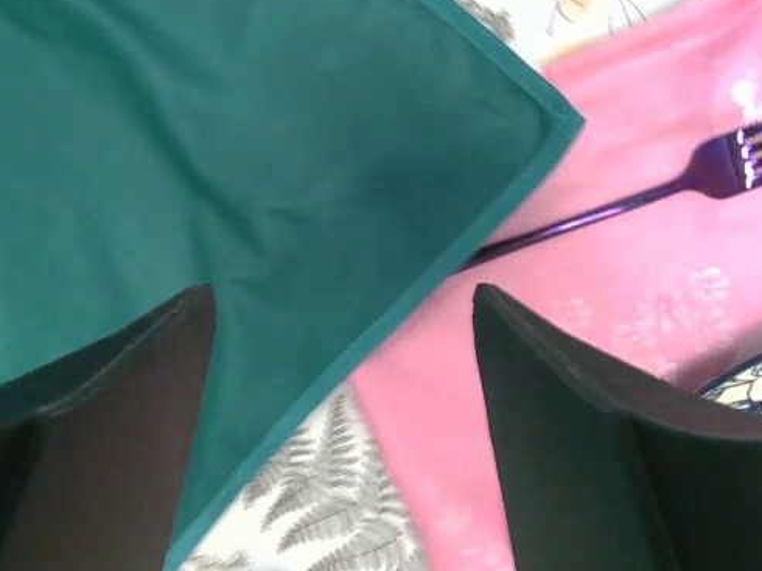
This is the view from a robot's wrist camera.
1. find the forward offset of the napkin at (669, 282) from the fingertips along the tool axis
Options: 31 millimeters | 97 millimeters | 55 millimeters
55 millimeters
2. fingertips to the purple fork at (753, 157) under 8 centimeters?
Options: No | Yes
No
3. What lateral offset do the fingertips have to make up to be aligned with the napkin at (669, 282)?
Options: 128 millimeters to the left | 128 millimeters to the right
128 millimeters to the right
